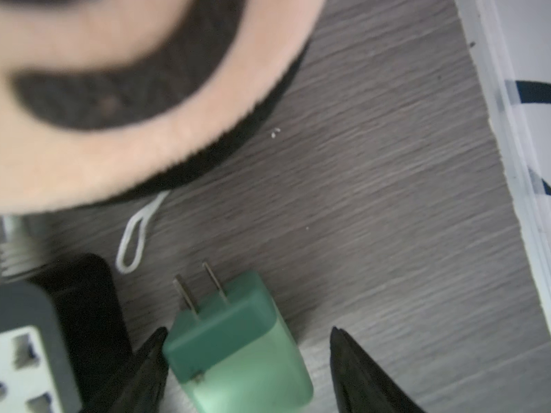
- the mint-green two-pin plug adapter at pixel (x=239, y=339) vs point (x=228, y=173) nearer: The mint-green two-pin plug adapter at pixel (x=239, y=339).
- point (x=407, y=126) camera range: 11.1 centimetres.
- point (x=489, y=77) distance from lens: 11.6 centimetres.
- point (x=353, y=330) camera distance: 11.1 centimetres.
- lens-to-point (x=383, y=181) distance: 11.0 centimetres.
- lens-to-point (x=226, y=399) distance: 7.9 centimetres.
